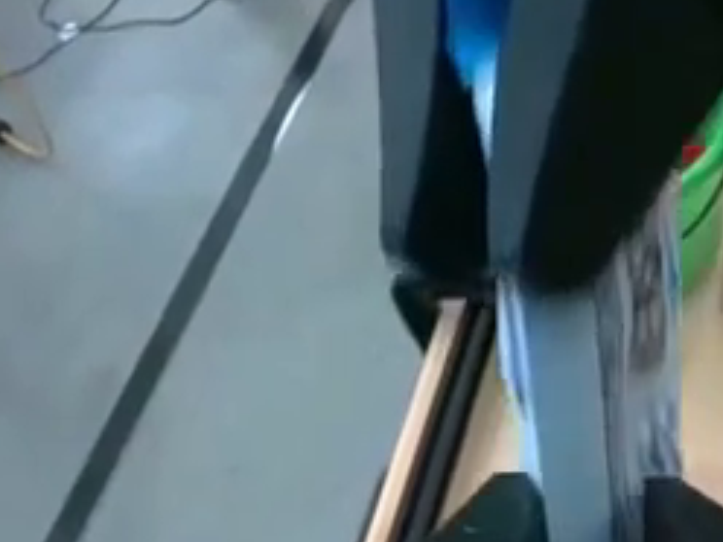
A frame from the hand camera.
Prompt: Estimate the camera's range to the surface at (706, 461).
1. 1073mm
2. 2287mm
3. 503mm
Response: 3.

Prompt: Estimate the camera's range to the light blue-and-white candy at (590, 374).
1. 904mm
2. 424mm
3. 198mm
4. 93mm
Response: 4.

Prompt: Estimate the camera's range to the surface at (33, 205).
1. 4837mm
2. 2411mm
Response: 2.

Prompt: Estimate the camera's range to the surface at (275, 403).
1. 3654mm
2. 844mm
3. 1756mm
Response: 3.

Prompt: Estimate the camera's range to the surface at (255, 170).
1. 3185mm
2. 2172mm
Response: 2.

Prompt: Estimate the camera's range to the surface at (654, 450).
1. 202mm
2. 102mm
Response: 2.

